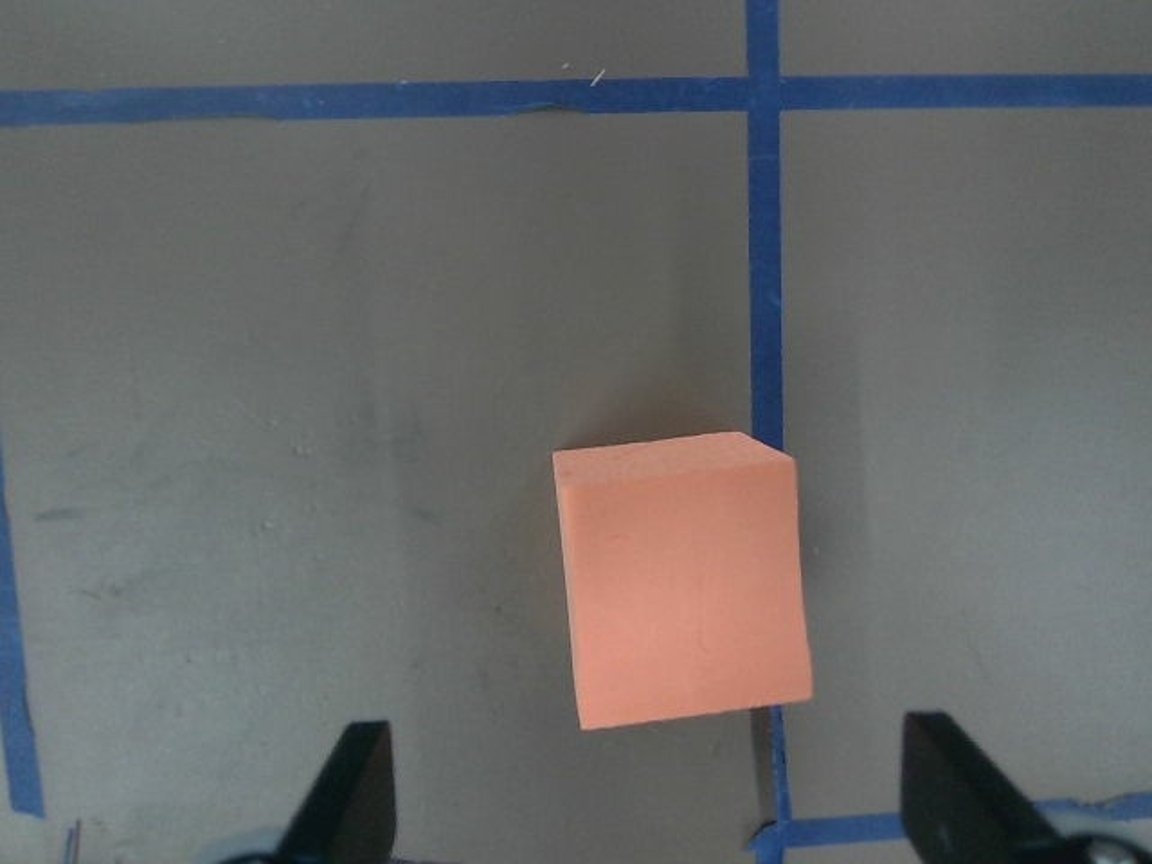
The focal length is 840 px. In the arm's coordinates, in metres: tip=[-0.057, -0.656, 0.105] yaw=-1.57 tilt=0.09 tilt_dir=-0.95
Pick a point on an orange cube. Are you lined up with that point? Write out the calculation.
Orange cube: at (677, 526)
Going straight down, the gripper lands at: (617, 662)
Error right in the picture ≈ 0.015 m
Error up in the picture ≈ 0.033 m
Picture right, in the arm's axes = (cos(yaw), sin(yaw)) = (cos(-1.57), sin(-1.57)) = (0.001, -1.000)
Picture up, in the arm's axes = (-sin(yaw), cos(yaw)) = (1.000, 0.001)
Move = error right * picture right + error up * picture up = 0.015 * (0.001, -1.000) + 0.033 * (1.000, 0.001) = (0.033, -0.015) m
Goal = tip + move = (-0.057, -0.656) + (0.033, -0.015) = (-0.024, -0.671) m
Length of the move = sqrt(0.033^2 + (-0.015)^2) = 0.036 m
Lined up (within 0.02 m)? 0.036 >= 0.02, so no
